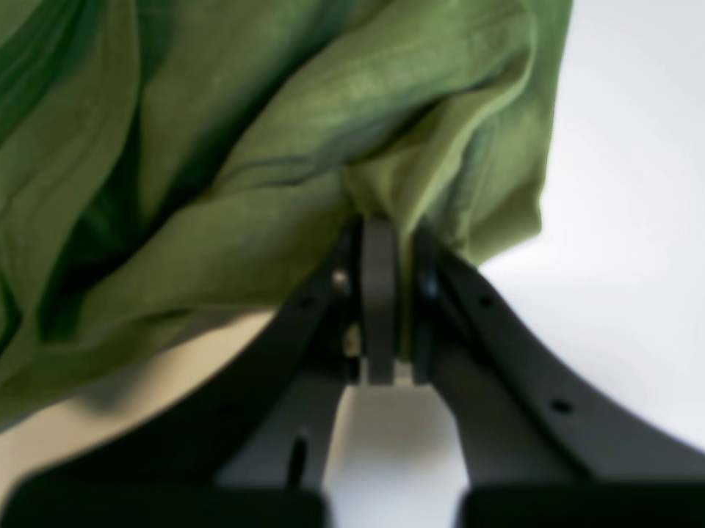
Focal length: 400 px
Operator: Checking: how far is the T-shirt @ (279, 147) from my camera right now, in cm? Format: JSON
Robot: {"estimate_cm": 11.5}
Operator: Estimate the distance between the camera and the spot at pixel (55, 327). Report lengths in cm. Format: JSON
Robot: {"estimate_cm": 12.6}
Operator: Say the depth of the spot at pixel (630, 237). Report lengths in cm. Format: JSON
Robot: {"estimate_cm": 12.3}
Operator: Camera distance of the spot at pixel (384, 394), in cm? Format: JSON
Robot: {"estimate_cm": 13.7}
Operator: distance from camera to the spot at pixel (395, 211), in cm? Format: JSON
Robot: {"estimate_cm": 10.8}
